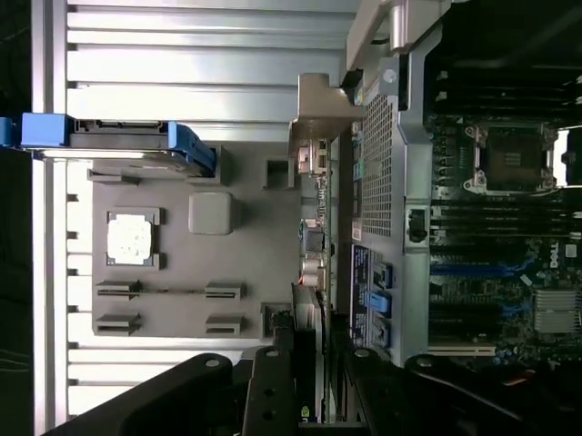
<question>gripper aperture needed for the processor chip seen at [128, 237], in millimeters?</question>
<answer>Looks like 44 mm.</answer>
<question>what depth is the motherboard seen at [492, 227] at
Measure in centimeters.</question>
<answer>Its depth is about 36.6 cm.</answer>
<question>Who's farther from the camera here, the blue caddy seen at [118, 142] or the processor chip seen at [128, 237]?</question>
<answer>My answer is the processor chip.</answer>
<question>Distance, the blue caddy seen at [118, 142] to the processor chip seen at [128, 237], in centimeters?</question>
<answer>The distance is about 15.6 cm.</answer>
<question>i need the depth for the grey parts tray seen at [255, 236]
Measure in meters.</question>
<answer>Its depth is about 0.376 m.</answer>
